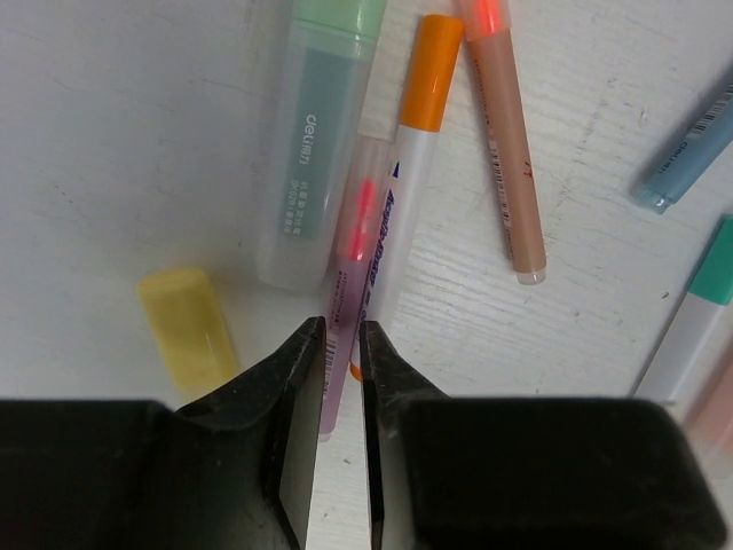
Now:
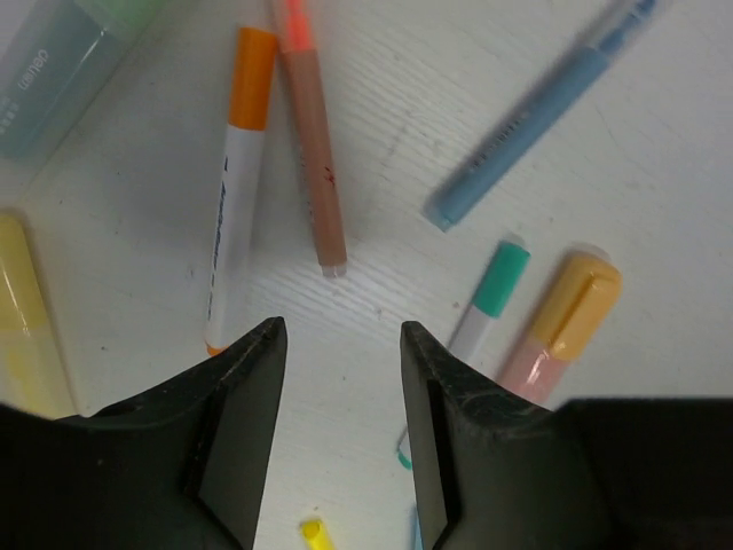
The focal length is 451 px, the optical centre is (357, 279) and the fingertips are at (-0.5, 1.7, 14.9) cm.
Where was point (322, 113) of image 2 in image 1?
[517, 100]
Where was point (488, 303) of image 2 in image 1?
[712, 288]
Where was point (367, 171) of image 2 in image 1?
[559, 158]
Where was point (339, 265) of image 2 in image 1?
[539, 269]
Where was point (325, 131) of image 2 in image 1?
[521, 120]
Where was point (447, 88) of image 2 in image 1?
[655, 45]
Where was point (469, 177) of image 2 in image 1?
[691, 144]
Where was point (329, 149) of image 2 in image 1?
[526, 140]
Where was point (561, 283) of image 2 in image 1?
out of view
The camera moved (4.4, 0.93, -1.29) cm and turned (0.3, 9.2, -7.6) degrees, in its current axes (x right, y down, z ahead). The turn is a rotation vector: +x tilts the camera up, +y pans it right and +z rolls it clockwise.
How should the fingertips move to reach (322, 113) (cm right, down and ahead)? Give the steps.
In image 1: (517, 100)
Lens distortion: small
With the camera's turn undone = (517, 100) rotated by (-0.3, -9.2, 7.6) degrees = (460, 128)
Parallax in x = 460 - 322 = 138 px
Pixels from centre = 460 - 357 = 103 px
Depth = (focal length * move right - pixels from centre * move ahead) / parallax = (451 * 4.4 - 103 * (-1.29)) / 138 = (1984.4 - (-132.87)) / 138 = 2117.27 / 138 = 15.3 cm
Right of the camera = (x - centre x) * depth / focal length = (322 - 357) * 15.3 / 451 = -1.2 cm
Down from the camera = (y - centre y) * depth / focal length = (113 - 279) * 15.3 / 451 = -5.6 cm
Offset = (right, down, depth) - fingertips = (-1.2, -5.6, 15.3) - (-0.5, 1.7, 14.9) = (-0.7, -7.3, 0.4) cm
Is that point where the fingertips would close? no
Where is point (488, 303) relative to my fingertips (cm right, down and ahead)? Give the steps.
In image 1: (712, 288)
Lens distortion: small
With the camera's turn undone = (712, 288) rotated by (-0.3, -9.2, 7.6) degrees = (603, 327)
Parallax in x = 603 - 488 = 115 px
Pixels from centre = 603 - 357 = 246 px
Depth = (focal length * move right - pixels from centre * move ahead) / parallax = (451 * 4.4 - 246 * (-1.29)) / 115 = (1984.4 - (-317.34)) / 115 = 2301.74 / 115 = 20.0 cm
Right of the camera = (x - centre x) * depth / focal length = (488 - 357) * 20.0 / 451 = 5.8 cm
Down from the camera = (y - centre y) * depth / focal length = (303 - 279) * 20.0 / 451 = 1.1 cm
Offset = (right, down, depth) - fingertips = (5.8, 1.1, 20.0) - (-0.5, 1.7, 14.9) = (6.3, -0.6, 5.1) cm
Is that point where the fingertips would close? no
